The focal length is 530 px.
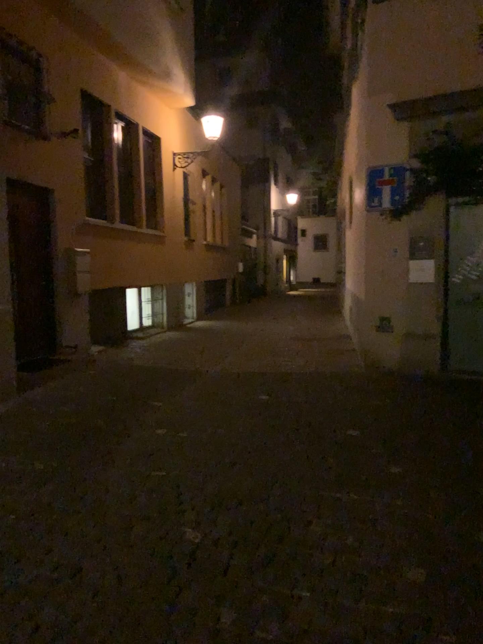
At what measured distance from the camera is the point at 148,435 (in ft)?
15.1

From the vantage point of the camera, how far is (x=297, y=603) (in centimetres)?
240

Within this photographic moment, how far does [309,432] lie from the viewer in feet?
14.9

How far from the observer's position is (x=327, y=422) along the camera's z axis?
4781 millimetres

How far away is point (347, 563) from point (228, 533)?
2.20 feet

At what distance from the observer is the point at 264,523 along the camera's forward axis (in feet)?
10.1

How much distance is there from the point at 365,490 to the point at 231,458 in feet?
3.48

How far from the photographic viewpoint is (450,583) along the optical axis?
250cm

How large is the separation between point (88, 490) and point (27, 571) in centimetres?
91

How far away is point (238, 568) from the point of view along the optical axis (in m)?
2.66

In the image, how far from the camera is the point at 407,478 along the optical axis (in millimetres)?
3607

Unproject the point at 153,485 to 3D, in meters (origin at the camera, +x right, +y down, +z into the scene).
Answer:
(-0.58, 1.15, 3.59)

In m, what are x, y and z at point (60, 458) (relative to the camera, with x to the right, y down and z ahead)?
(-1.37, 1.09, 4.06)

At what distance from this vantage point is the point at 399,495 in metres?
3.37

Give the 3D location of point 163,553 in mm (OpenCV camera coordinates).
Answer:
(-403, 1251, 2803)
